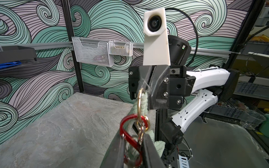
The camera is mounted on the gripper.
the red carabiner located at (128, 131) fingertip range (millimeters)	13
